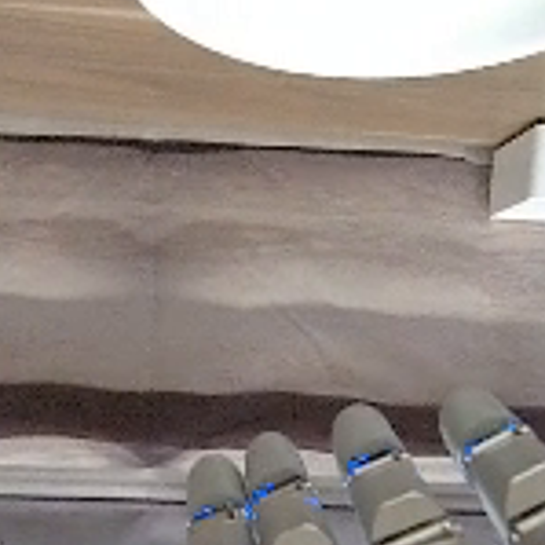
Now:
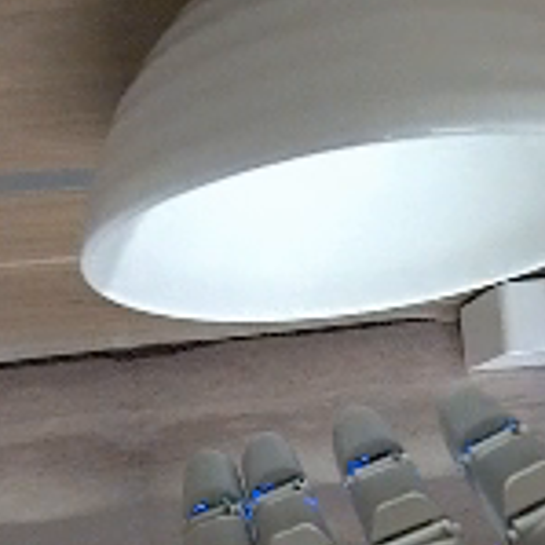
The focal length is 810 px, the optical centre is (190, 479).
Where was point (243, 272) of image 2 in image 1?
[278, 9]
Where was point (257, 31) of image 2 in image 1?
out of view
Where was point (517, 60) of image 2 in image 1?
out of view
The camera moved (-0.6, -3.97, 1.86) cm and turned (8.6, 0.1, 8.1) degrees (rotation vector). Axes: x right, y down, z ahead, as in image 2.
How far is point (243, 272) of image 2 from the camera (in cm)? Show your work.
Match in image 1: (278, 9)
Lens distortion: small, but non-square pixels can throw off triangulation
Estimated depth ≈ 25.9 cm
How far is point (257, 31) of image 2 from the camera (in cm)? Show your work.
Match in image 1: out of view, so can't triangulate
Estimated depth ≈ 15.8 cm
